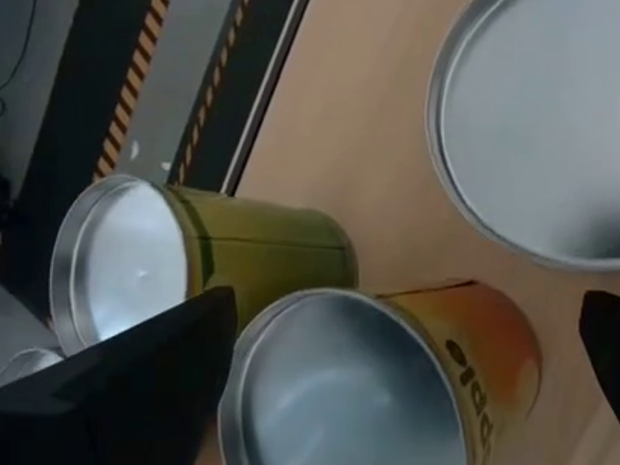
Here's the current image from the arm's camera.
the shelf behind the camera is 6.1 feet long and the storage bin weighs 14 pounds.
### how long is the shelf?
6.1 feet

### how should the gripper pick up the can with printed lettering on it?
close the fingers gently around its sides so it doesn't dent or slip.

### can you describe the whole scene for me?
an olive green can and an orange-yellow can sit close together on a tan surface, with their silver ends facing the camera. another round silver end is partly visible at the upper right, and black gripper parts show at the left and right edges. behind the surface there are dark strips with black and orange hazard stripes.

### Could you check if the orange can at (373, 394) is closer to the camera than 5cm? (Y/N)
N

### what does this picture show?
a close view of a few metal cans on a tan surface, with dark gripper fingers poking in at the edges.

